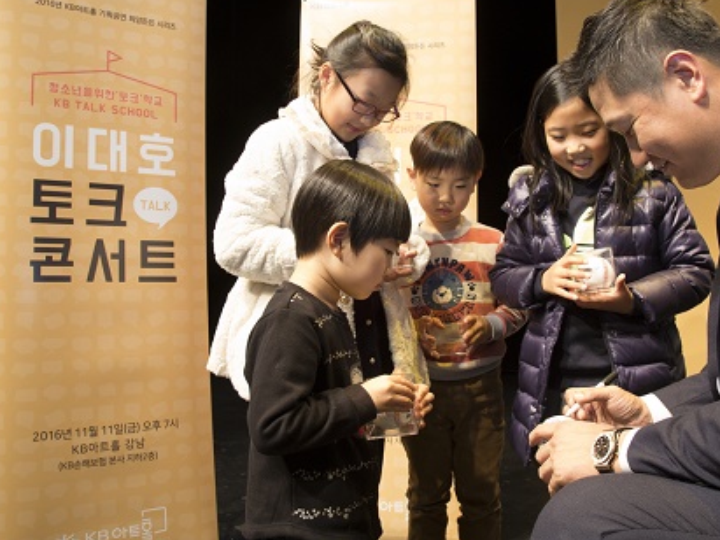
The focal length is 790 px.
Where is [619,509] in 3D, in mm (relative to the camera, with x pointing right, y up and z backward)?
(348, -321, -1047)

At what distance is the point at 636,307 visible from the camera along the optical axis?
1.93 meters

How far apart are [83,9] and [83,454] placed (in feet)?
4.86

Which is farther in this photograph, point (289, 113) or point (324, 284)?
point (289, 113)

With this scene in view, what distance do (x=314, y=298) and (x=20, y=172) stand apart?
1.48 meters

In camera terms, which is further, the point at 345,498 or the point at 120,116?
the point at 120,116

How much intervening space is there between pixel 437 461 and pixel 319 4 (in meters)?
1.86

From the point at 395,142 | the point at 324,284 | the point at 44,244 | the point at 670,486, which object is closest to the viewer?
the point at 670,486

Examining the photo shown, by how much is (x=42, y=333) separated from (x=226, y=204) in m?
1.02

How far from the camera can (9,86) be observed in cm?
259

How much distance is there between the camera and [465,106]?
3.15m

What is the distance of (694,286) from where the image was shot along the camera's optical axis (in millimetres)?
1965

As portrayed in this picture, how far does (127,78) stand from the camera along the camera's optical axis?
278 centimetres

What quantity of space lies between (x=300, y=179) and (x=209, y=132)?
17.7ft

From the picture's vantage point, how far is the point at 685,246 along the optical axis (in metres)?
2.02

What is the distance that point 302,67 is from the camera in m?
2.83

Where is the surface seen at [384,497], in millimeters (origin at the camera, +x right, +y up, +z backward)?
(95, -858, -3021)

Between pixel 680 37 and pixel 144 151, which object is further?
pixel 144 151

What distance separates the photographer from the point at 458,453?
244 centimetres

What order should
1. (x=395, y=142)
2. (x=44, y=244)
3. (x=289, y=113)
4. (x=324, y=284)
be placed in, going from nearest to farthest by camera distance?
(x=324, y=284), (x=289, y=113), (x=44, y=244), (x=395, y=142)

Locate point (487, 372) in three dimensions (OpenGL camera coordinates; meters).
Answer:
(0.40, -0.32, -2.46)

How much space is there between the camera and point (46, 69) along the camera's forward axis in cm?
265

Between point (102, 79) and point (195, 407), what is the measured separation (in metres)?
1.18
